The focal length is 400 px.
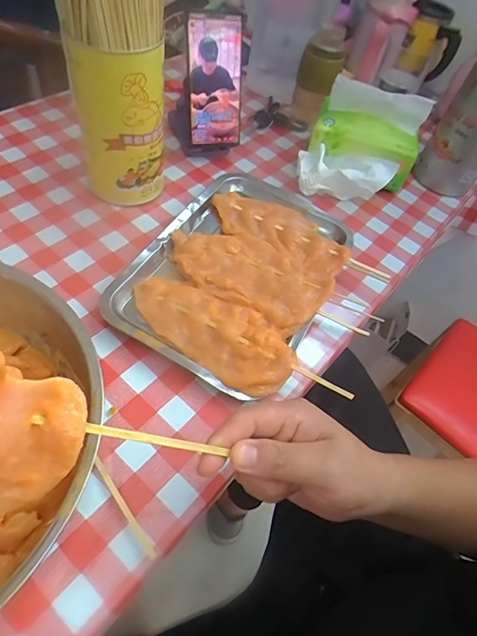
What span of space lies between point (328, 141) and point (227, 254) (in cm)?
22.9

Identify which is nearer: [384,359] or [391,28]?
[391,28]

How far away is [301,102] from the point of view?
627 millimetres

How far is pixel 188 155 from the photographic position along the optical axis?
591 mm

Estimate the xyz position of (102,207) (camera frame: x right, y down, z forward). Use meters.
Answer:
(-0.173, -0.140, 0.514)

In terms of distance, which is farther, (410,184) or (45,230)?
(410,184)

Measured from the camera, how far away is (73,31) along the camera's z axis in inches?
15.00

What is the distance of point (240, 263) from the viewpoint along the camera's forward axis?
1.489 ft

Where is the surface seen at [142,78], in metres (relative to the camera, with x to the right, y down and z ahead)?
(-0.097, -0.243, 0.410)

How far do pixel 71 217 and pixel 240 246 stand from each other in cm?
21.4

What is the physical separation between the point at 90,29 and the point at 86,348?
0.296m

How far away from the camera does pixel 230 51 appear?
0.513 m

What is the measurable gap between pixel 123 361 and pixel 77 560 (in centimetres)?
17.0

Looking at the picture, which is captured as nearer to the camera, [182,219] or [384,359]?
[182,219]

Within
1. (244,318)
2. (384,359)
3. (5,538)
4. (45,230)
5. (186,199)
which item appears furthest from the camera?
(384,359)

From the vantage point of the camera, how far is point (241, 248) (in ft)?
1.537

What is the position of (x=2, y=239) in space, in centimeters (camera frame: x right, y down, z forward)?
(-27.1, -9.0, 46.3)

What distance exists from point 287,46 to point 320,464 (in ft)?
2.075

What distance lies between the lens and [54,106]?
2.057 ft

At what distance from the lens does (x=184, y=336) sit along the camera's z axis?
0.410m

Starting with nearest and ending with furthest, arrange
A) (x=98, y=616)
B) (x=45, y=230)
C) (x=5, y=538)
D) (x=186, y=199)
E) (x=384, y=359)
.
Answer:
(x=5, y=538)
(x=98, y=616)
(x=45, y=230)
(x=186, y=199)
(x=384, y=359)

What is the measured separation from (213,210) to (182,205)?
0.043 meters

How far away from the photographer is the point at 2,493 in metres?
0.204
